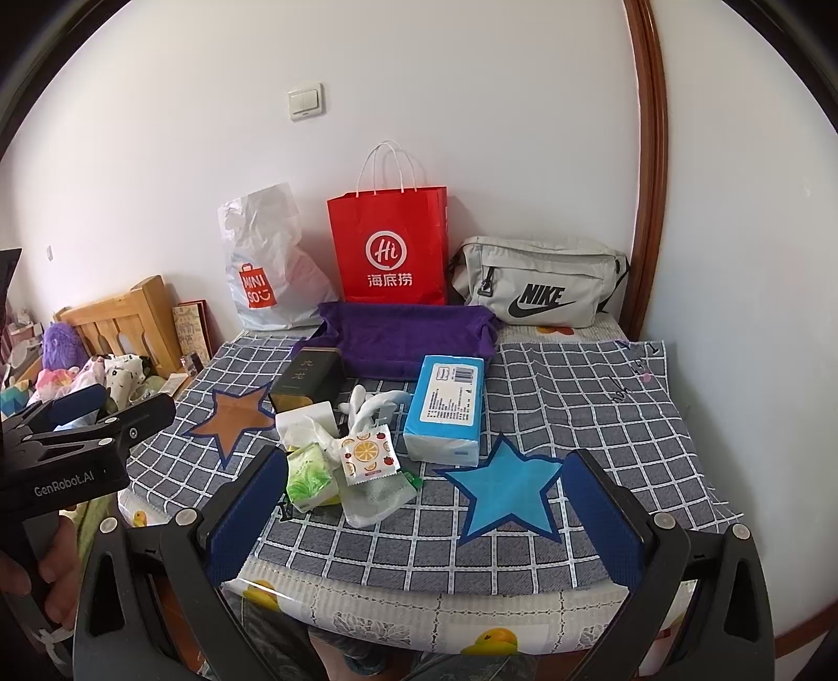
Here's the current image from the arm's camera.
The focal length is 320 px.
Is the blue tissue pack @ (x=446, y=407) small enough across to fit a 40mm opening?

No.

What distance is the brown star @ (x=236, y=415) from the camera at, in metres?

Looks like 0.469m.

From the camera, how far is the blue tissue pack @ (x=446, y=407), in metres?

The blue tissue pack @ (x=446, y=407) sits about 0.397m away.

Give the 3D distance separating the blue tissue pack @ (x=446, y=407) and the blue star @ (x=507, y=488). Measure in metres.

Best guess: 0.125m.

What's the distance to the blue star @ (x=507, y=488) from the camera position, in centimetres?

Maybe 34.9cm.

